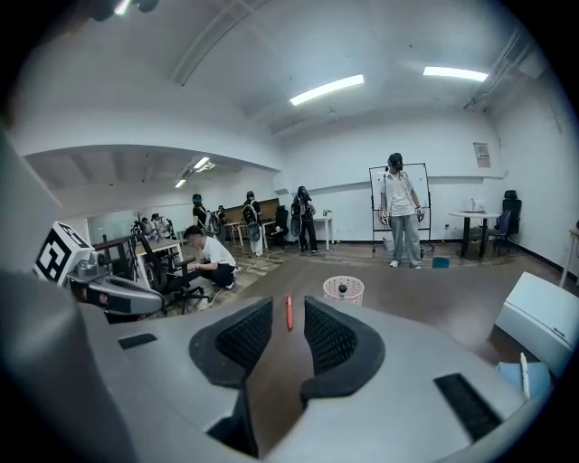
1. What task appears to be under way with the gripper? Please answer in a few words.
Picking up a slender red object
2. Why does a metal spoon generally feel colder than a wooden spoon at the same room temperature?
Metal conducts heat away from the hand more quickly than wood does.
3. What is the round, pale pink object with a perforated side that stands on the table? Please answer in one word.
Basket
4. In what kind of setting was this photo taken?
It was taken in a large indoor room with white walls, tables, chairs and ceiling lights.
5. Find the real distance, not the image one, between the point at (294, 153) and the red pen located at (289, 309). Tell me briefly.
I'd say 3.92 m.
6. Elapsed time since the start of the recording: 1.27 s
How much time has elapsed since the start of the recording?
1.27 seconds
